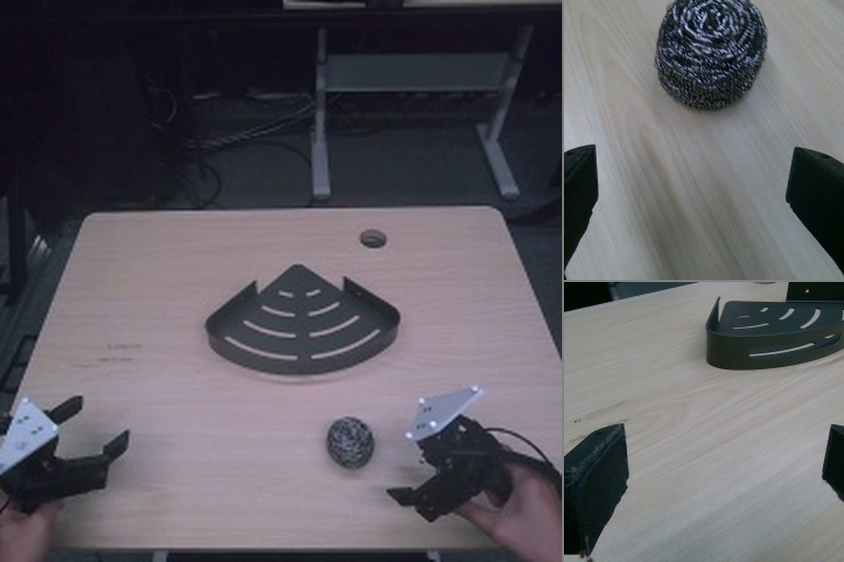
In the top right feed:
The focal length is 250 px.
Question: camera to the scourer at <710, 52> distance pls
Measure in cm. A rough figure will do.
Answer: 12 cm

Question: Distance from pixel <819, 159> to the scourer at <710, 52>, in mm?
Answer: 67 mm

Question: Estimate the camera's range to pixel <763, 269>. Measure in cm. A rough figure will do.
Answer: 14 cm

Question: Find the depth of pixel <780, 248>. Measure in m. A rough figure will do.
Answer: 0.14 m

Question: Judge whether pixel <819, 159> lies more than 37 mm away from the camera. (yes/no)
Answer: yes

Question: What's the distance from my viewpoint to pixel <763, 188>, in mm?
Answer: 148 mm

